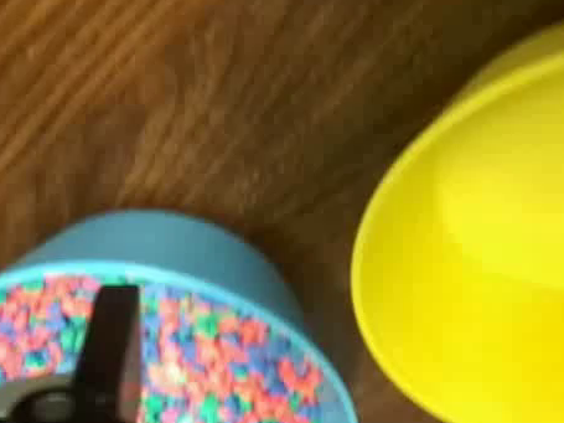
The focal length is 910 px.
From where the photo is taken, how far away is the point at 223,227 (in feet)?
1.23

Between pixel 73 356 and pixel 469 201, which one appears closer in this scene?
pixel 469 201

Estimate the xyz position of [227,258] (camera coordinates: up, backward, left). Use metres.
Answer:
(-0.018, -0.344, 0.021)

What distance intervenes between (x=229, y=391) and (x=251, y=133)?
11.2 centimetres

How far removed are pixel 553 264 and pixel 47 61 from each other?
0.692 ft

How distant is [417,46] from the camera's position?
0.31m

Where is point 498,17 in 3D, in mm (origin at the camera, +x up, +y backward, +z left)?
(64, -306, -71)

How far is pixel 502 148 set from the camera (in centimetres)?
33.6

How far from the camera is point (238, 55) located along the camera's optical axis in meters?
0.32

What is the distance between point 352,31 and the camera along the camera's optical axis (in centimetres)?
31.3

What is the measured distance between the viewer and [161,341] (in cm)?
36.5

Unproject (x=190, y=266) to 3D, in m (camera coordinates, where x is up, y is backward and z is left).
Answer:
(-0.019, -0.318, 0.033)

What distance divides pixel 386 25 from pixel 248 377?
153mm

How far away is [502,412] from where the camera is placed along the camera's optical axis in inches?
13.46

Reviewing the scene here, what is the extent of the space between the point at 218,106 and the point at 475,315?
12.8 cm

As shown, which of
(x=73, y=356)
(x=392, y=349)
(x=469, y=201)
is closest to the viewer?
(x=392, y=349)

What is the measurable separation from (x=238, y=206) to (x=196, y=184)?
2.0 cm

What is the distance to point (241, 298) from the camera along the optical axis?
1.025ft

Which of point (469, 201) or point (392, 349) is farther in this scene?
point (469, 201)

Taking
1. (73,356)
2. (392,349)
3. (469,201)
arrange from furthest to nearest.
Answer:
(73,356)
(469,201)
(392,349)

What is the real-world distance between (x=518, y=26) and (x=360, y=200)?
3.59 inches

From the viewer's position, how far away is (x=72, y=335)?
1.212ft
